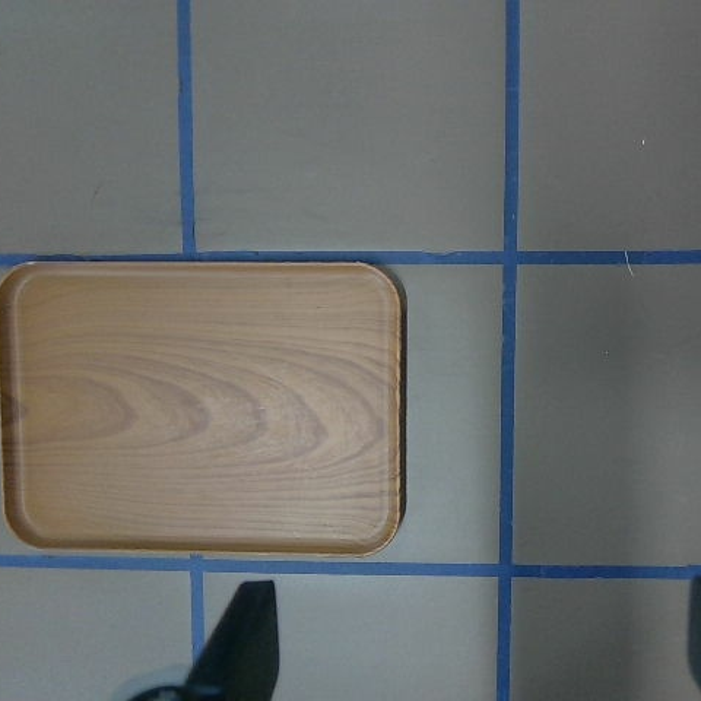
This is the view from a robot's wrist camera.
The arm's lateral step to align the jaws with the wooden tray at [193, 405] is 19.5 cm to the left.
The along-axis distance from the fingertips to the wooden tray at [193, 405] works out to 36.1 cm.
